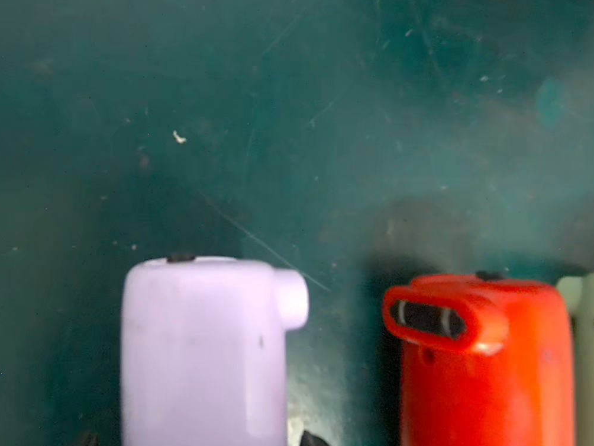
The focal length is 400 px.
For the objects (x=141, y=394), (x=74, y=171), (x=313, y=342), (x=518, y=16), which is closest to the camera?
(x=141, y=394)

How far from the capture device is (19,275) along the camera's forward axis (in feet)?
0.28

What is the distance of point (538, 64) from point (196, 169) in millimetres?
116

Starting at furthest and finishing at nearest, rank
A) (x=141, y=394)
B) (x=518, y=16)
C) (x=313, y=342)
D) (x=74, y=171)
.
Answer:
1. (x=518, y=16)
2. (x=313, y=342)
3. (x=74, y=171)
4. (x=141, y=394)

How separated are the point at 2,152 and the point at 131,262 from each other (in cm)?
4.1

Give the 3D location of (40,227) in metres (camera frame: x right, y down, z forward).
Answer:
(-0.064, 0.001, 0.087)

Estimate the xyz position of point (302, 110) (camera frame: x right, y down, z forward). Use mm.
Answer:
(0, -30, 117)

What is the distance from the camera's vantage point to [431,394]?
0.11 meters

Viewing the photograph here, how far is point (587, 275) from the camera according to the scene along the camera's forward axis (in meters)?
0.15

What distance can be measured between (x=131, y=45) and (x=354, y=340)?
0.328 feet

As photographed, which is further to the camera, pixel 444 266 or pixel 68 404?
pixel 444 266

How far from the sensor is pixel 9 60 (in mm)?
84

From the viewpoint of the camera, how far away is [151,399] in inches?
2.69

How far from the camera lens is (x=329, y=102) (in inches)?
4.74

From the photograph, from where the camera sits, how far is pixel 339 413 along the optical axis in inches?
4.90

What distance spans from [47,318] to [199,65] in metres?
0.07

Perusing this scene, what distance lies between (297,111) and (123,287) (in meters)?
0.07

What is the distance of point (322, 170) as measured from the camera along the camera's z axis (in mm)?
120

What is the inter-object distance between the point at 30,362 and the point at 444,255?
123 mm

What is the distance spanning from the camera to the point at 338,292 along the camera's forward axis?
0.404ft

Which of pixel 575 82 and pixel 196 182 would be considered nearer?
pixel 196 182

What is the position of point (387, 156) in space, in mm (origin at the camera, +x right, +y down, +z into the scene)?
(25, -18, 129)

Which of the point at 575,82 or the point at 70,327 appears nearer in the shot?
the point at 70,327
